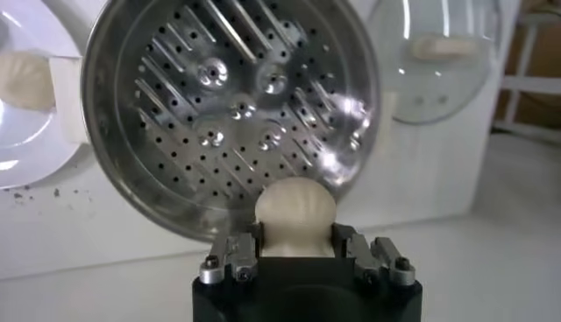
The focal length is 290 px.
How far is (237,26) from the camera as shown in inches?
12.75

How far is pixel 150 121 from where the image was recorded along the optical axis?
13.25 inches

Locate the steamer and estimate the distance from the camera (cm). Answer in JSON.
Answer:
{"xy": [229, 114], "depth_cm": 35.1}

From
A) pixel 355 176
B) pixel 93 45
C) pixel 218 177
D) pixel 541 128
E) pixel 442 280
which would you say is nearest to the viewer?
pixel 93 45

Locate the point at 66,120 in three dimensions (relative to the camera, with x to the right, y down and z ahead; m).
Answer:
(-0.209, -0.040, 0.273)

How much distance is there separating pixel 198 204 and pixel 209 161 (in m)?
0.055

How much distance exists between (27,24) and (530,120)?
6.176ft

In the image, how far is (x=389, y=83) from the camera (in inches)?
21.10

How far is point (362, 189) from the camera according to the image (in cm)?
60.6

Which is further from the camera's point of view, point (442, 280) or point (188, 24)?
point (442, 280)

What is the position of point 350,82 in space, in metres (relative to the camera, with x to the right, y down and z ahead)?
(0.084, -0.101, 0.363)

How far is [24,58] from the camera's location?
1.332 ft

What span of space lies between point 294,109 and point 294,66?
5.2cm

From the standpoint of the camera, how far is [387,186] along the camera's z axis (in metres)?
0.617

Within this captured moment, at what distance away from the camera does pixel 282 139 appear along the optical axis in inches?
14.59

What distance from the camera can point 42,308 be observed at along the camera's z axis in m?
0.448

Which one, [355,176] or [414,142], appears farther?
[414,142]

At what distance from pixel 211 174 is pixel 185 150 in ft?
0.146
